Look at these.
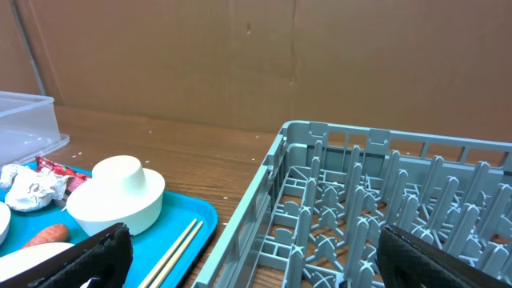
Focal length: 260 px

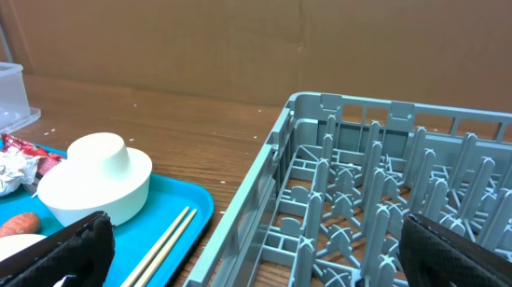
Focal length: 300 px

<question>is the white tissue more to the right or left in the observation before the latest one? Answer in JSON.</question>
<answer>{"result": "left"}</answer>
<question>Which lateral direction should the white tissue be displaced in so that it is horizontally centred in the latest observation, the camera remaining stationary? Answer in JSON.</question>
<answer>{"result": "right"}</answer>
